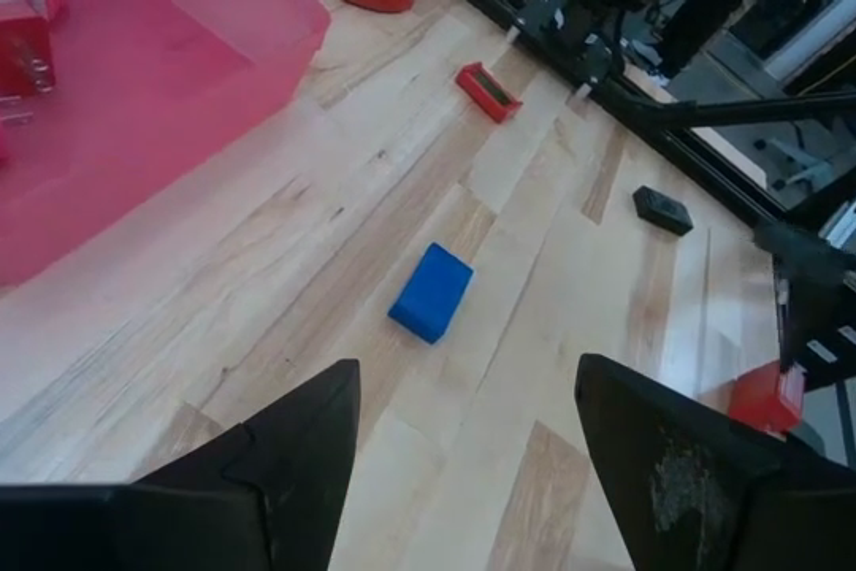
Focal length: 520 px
[request] Farther from the gripper's fingertips: the blue block at (422, 310) or the red block at (768, 394)?
[reply] The red block.
[request] In the photo, is the pink tray at (179, 68) right or left of the blue block at (422, 310)?
[reply] Left.
[request] Should the pink tray at (179, 68) go down or up in the frame in order to reach the red block at (768, 394)?
[reply] Down.
